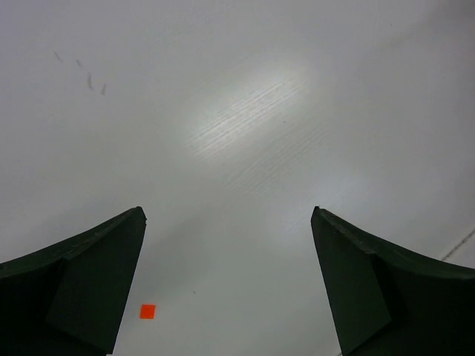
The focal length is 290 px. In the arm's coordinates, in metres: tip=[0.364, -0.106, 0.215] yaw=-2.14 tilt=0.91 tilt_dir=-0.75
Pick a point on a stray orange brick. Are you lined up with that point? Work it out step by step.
Stray orange brick: pixel (147, 313)
Spot straight below the gripper: (197, 196)
Error right in the picture ~ -0.060 m
Error up in the picture ~ -0.138 m
Picture right, in the arm's axes = (cos(yaw), sin(yaw)) = (cos(-2.14), sin(-2.14)) = (-0.539, -0.842)
Picture up, in the arm's axes = (-sin(yaw), cos(yaw)) = (0.842, -0.539)
Move = error right * picture right + error up * picture up = -0.060 * (-0.539, -0.842) + (-0.138) * (0.842, -0.539) = (-0.084, 0.125) m
New position = tip + move = (0.364, -0.106) + (-0.084, 0.125) = (0.280, 0.019) m
Length of the move = sqrt((-0.084)**2 + 0.125**2) = 0.151 m
Lined up (within 0.02 m)? 0.151 >= 0.02, so no
